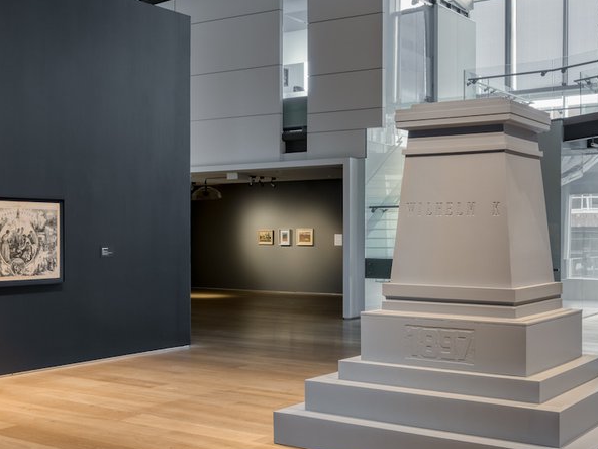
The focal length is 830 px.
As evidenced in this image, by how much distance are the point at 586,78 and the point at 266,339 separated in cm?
708

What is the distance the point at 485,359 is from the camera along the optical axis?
18.5ft

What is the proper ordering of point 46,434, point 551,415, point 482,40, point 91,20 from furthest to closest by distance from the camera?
point 482,40 > point 91,20 > point 46,434 > point 551,415

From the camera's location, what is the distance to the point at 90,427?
6489mm

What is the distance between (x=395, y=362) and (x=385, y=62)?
32.0ft

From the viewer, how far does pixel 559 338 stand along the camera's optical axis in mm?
6084

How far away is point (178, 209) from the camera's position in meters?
10.9

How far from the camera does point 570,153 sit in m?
15.5

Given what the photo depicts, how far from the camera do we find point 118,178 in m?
10.1

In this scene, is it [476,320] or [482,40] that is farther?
[482,40]

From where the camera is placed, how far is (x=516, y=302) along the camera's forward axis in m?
5.65

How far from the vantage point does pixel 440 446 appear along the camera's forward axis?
213 inches

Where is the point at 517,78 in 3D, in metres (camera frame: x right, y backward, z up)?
(3.82, -15.02, 2.56)

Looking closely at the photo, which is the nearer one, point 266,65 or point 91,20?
point 91,20

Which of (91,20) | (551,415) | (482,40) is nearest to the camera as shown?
(551,415)

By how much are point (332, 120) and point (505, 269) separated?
987 centimetres

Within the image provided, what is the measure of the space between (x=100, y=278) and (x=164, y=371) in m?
1.49

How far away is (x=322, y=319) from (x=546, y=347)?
8.99 meters

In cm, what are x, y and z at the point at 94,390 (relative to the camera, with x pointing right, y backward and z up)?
(-200, -799, -163)

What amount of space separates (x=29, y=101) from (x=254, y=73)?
25.3 feet

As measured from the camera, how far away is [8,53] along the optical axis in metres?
8.78

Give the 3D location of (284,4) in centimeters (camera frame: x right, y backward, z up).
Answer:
(-31, -1699, 445)

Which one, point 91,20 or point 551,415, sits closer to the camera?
point 551,415
